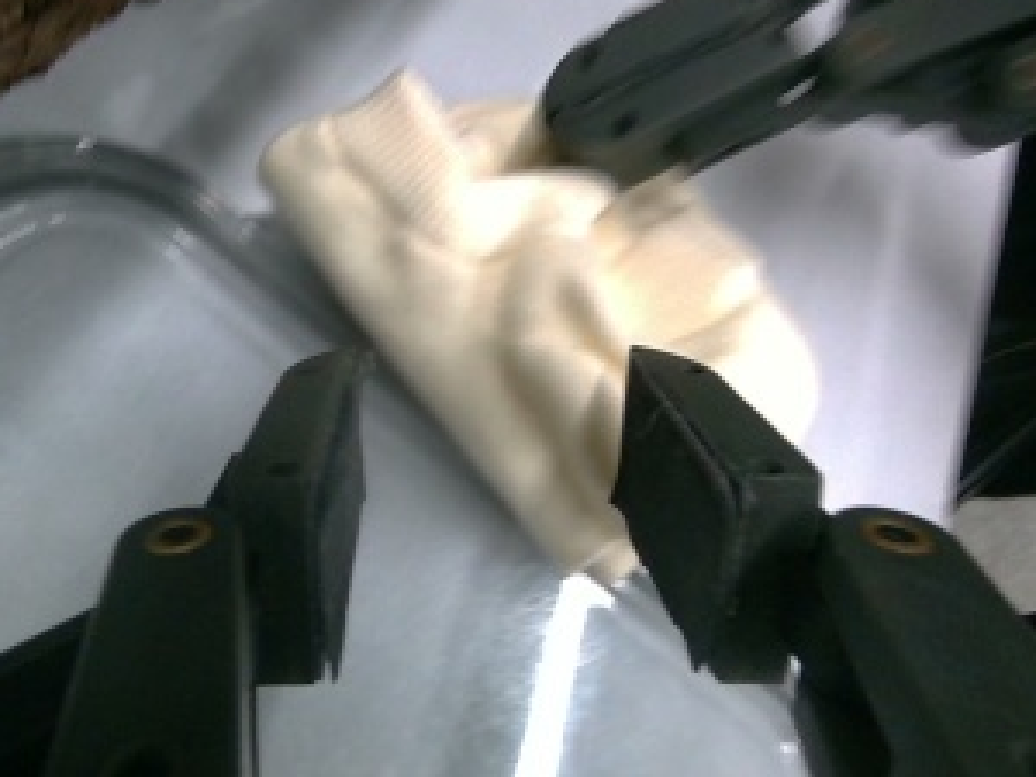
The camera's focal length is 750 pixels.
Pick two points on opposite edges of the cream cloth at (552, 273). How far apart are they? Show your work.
Real size ≈ 5.1 cm
Edge pixels: (414, 388), (670, 177)
Apparent size = √((670 - 414)² + (388 - 177)²) = 332 px
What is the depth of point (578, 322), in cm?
10.2
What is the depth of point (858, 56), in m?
0.110
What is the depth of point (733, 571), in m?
0.068
